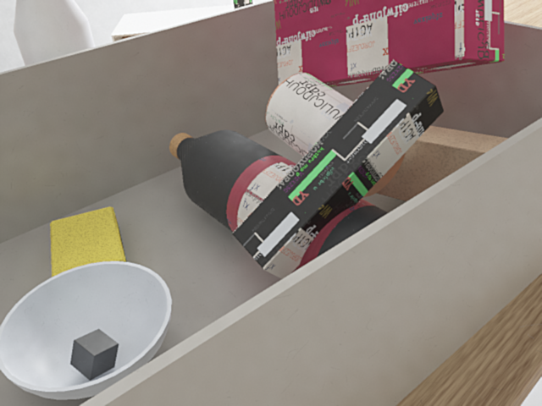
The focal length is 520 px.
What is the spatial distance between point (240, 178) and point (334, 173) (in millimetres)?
114

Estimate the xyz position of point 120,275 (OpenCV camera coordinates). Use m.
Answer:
(-0.128, 0.062, 0.441)

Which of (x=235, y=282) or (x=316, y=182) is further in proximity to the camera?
(x=235, y=282)

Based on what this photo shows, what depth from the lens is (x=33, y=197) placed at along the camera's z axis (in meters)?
0.544

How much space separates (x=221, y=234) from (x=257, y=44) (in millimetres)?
263

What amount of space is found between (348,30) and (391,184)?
14.8 centimetres

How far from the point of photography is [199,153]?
19.99 inches

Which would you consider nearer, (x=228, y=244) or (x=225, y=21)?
(x=228, y=244)

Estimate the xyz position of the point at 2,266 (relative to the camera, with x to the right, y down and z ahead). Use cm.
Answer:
(-26.5, 6.2, 51.0)

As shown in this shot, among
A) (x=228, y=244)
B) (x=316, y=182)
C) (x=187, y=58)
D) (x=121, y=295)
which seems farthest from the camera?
(x=187, y=58)

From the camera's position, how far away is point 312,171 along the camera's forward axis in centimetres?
38.6

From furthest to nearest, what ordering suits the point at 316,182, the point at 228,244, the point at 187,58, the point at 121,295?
the point at 187,58
the point at 228,244
the point at 121,295
the point at 316,182

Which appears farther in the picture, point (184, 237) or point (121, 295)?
point (184, 237)

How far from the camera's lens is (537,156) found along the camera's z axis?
0.337 meters

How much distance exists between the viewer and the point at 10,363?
37.2 cm

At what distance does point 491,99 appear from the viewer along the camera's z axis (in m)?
0.542

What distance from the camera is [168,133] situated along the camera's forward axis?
0.617 m

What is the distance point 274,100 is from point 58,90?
0.220 meters

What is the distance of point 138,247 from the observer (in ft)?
1.705

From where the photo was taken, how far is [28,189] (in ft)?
1.760

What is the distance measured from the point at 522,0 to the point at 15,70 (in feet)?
3.652

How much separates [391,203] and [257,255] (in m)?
0.223

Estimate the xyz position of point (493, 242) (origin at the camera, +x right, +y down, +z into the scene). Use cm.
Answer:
(15.0, 2.7, 35.0)
